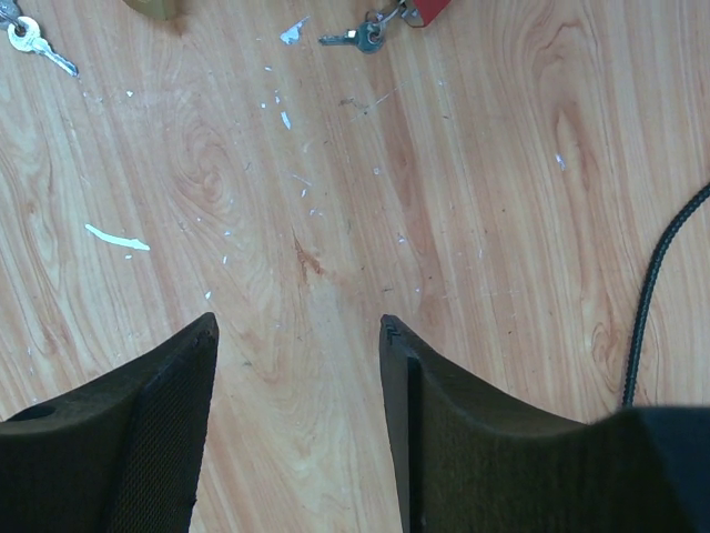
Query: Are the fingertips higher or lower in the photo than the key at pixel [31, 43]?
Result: lower
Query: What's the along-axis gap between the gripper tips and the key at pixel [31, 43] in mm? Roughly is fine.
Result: 145
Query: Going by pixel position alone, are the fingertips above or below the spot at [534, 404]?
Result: above
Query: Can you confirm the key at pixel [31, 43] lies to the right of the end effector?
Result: no
